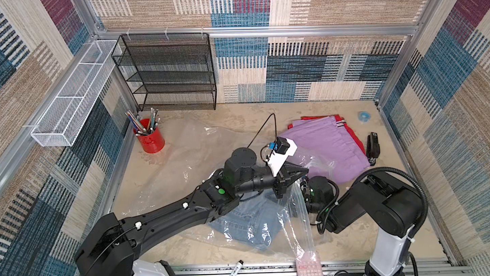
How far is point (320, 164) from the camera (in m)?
0.82
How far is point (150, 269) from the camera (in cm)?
57.4
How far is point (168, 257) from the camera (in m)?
0.82
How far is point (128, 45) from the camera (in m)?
0.97
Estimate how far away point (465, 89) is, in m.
0.78
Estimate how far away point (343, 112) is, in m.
1.21
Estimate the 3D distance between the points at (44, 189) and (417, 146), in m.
1.27
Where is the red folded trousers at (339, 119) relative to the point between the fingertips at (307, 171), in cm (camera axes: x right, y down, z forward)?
23.6, -15.4, 43.4
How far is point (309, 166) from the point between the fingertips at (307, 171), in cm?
1.3
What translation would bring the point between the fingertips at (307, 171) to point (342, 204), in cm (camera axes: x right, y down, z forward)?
8.8, 8.4, -1.2
